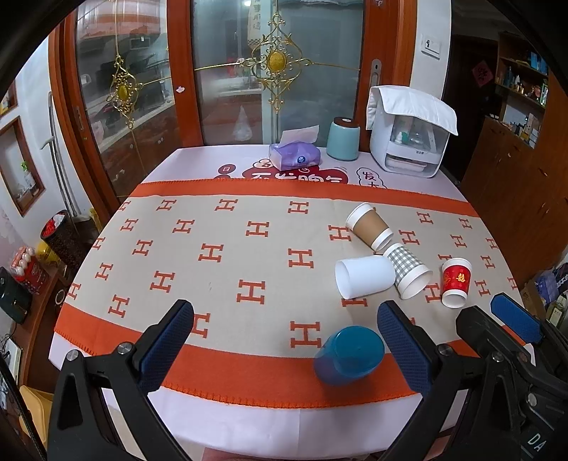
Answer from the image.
more remote of the spot at 131,304 and the spot at 337,236	The spot at 337,236.
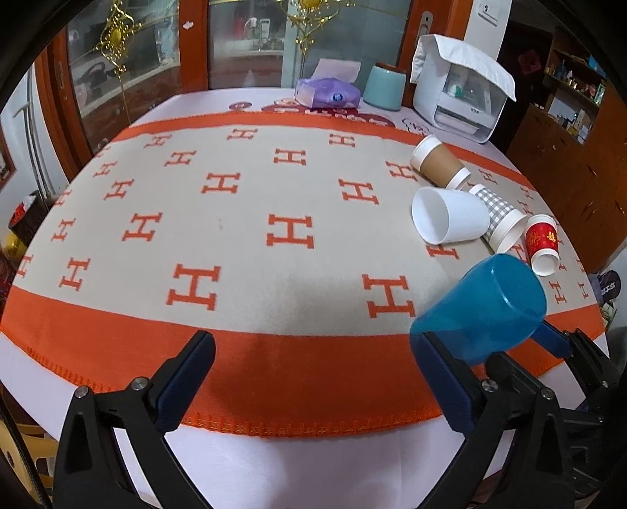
more remote of the spot at 164,89 and the spot at 169,107	The spot at 164,89.
